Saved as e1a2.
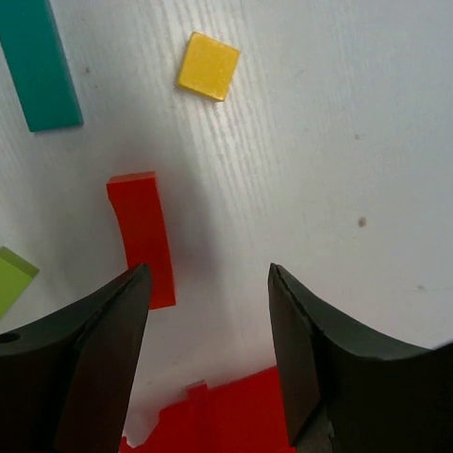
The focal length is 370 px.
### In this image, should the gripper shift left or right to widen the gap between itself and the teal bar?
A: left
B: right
B

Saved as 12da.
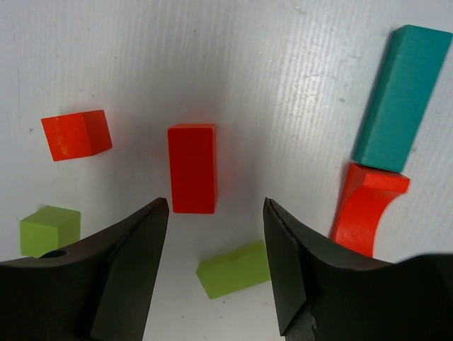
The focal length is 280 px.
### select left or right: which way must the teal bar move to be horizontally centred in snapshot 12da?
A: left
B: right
A

